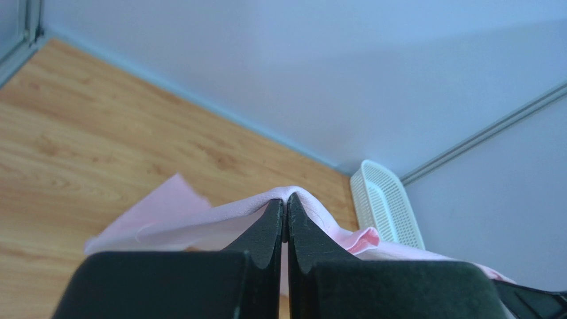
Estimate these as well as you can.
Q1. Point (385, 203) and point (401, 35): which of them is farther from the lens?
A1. Point (385, 203)

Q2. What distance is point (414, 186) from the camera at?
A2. 1100mm

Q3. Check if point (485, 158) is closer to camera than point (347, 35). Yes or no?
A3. No

